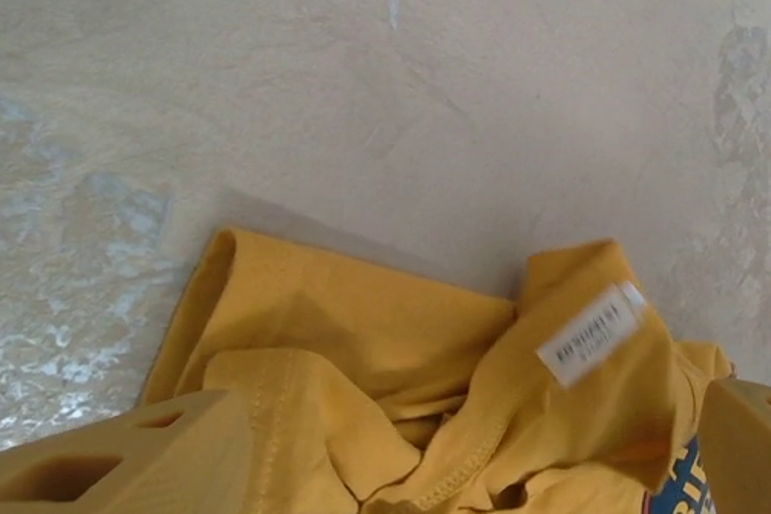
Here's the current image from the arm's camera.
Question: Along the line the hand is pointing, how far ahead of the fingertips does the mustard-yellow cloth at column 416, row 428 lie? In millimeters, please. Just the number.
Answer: 92

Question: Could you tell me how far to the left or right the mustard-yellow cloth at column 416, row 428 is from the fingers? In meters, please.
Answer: left: 0.019

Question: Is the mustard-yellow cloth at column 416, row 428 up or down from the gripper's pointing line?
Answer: down

